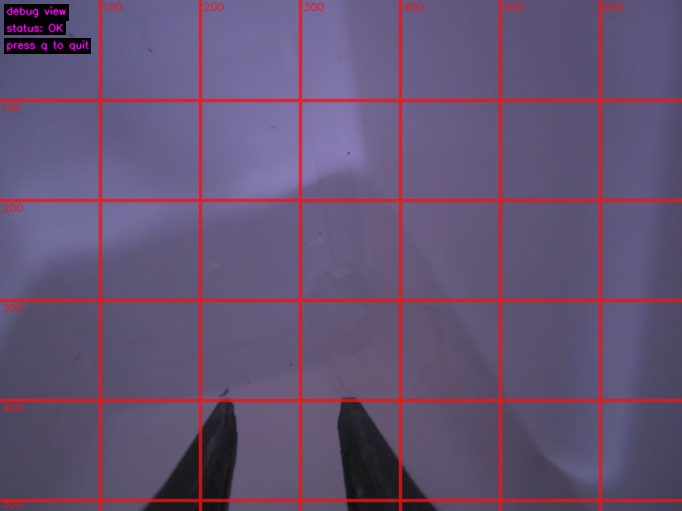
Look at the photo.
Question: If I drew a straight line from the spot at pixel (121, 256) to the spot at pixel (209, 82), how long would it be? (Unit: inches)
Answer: 4.0 in

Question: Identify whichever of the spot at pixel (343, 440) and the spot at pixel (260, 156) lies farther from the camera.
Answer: the spot at pixel (260, 156)

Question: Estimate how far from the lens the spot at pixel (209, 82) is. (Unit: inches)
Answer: 5.2 in

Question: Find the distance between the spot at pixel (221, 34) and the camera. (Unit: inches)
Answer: 5.0 in

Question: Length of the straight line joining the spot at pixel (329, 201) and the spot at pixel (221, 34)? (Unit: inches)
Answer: 3.6 in

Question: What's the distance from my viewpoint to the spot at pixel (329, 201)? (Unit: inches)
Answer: 6.4 in

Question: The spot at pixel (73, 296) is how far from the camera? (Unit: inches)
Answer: 5.5 in

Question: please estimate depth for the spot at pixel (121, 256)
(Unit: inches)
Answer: 5.6 in

